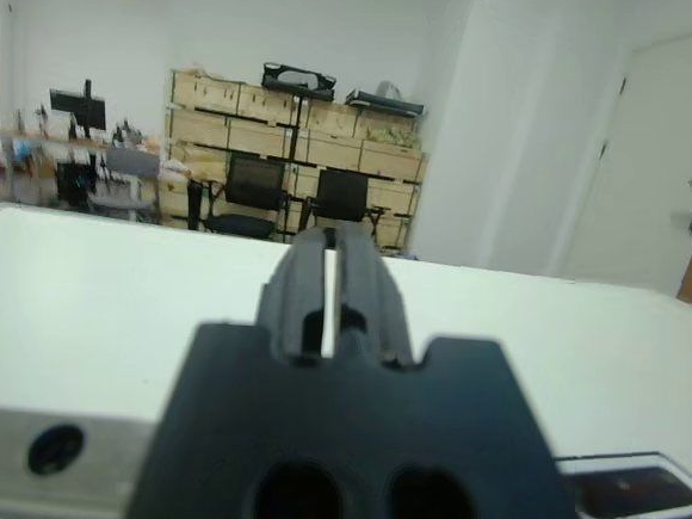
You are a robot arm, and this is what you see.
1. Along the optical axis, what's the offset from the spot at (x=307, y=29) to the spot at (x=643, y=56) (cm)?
-65 cm.
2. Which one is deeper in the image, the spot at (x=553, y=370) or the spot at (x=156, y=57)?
The spot at (x=156, y=57).
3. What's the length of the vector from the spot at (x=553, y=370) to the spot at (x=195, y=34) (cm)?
360 cm.
